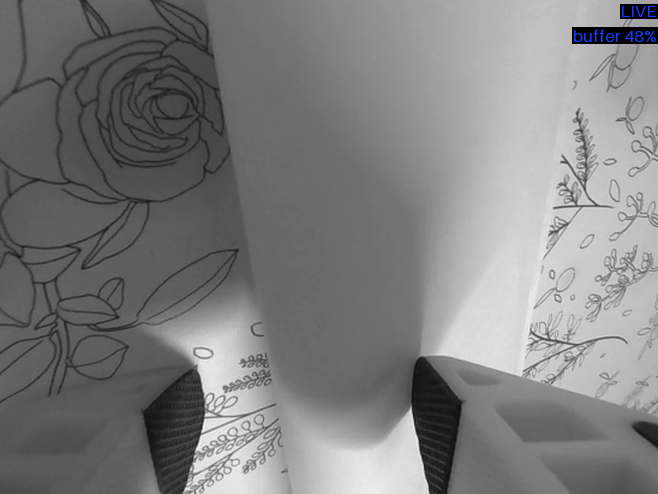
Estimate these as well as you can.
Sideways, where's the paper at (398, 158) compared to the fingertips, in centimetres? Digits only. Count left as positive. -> -2
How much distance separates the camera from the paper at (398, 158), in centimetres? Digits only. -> 9
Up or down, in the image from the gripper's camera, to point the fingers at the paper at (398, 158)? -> up
